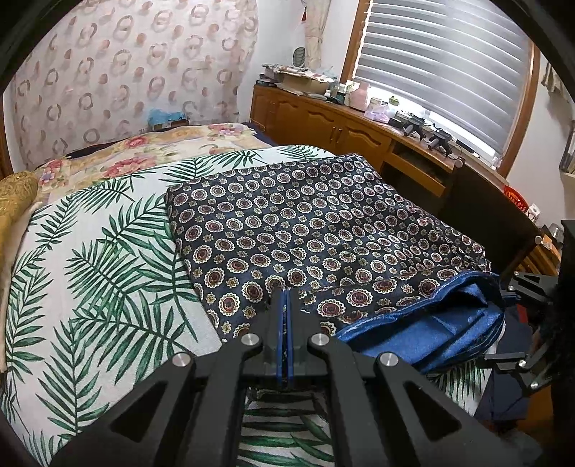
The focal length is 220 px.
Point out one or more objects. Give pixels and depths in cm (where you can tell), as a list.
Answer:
- window blind (442, 61)
- palm-leaf bedspread (101, 273): 14.5 cm

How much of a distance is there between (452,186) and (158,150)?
132.5 centimetres

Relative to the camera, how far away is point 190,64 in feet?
4.278

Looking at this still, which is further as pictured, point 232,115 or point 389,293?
point 232,115

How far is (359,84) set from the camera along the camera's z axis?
4.346ft

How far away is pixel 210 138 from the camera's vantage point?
1092 mm

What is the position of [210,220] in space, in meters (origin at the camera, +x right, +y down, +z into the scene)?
(-0.068, -0.017, 0.193)

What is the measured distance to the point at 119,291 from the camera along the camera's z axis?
13.9cm

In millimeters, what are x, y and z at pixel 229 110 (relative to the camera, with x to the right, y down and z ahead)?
(-538, -1237, 1819)

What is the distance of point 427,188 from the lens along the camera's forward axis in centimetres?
100.4

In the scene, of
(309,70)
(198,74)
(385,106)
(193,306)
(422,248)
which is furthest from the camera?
(309,70)

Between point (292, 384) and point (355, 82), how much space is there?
2.001m

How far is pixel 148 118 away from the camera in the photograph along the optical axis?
141.4cm

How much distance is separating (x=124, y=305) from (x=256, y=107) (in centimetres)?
225.2

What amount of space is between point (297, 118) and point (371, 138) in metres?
0.681

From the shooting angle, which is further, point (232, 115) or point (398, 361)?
point (232, 115)

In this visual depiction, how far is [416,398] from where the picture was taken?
48 mm

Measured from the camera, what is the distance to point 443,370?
0.388ft
